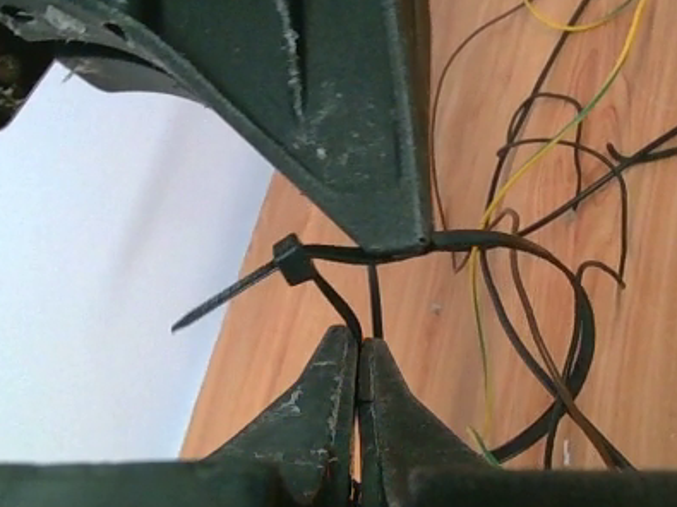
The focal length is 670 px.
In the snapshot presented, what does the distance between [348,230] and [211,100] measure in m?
0.041

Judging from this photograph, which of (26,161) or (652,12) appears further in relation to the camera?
(26,161)

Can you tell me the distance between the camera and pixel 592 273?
254mm

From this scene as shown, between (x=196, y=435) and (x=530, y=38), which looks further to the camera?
(x=196, y=435)

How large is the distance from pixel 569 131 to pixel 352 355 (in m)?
0.210

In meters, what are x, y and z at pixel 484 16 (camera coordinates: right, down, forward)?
(0.086, -0.140, 0.394)

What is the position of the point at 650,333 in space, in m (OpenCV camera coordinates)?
(0.106, 0.027, 0.223)

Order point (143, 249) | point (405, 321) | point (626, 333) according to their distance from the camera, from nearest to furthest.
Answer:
point (626, 333) < point (405, 321) < point (143, 249)

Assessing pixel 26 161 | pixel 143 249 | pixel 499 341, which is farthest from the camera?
pixel 143 249

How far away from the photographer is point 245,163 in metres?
0.586

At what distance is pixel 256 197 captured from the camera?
0.587 meters

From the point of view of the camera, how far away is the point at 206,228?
1.843 ft

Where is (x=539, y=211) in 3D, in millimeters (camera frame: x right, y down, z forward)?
(88, -18, 291)

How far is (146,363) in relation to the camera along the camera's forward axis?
525mm

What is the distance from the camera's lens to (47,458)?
481 mm

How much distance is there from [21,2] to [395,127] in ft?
0.306

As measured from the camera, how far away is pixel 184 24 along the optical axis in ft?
0.492

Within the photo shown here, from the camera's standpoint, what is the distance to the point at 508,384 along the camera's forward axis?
26.7 centimetres

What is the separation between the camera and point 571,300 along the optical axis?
10.11 inches

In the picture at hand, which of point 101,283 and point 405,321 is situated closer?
point 405,321

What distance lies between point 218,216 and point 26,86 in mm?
354
